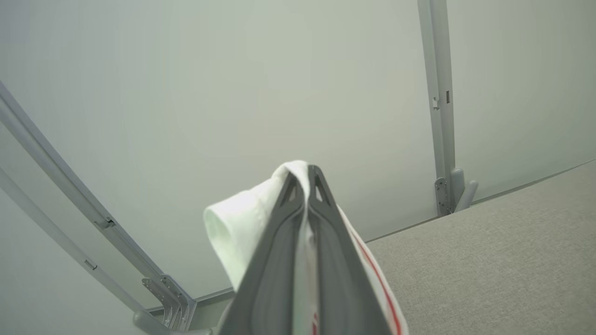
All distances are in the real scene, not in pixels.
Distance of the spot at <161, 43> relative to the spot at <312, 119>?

Approx. 0.378 metres.

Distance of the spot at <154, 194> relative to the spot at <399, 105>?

Approx. 0.713 metres.

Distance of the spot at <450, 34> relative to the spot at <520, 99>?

Approx. 0.310 metres.

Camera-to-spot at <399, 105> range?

Approx. 0.600 metres.

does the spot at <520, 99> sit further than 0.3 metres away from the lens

Yes.

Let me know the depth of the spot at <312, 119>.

Approx. 0.593 metres.

